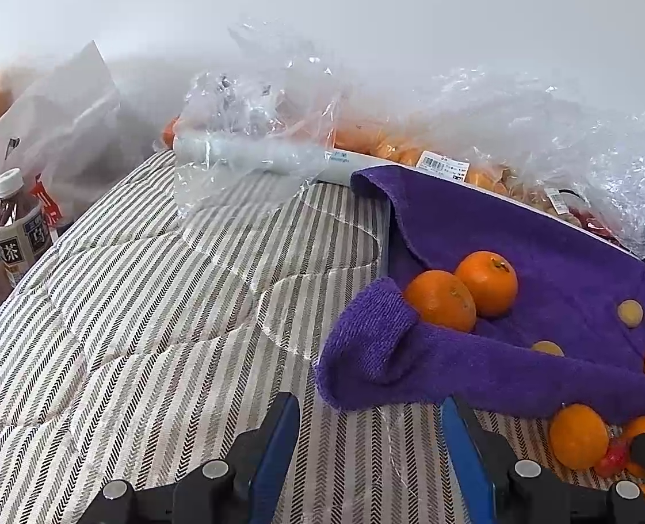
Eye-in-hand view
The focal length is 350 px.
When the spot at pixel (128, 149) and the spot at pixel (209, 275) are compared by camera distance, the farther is the spot at pixel (128, 149).
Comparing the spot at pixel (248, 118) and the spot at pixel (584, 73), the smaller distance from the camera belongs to the spot at pixel (248, 118).
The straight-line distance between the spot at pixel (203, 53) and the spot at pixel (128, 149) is 16.6cm.
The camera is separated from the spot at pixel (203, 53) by 41.9cm.
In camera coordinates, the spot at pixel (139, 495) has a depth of 6.6cm.
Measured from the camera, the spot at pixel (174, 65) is 42.8cm away.
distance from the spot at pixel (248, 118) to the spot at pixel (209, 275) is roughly 15.1cm
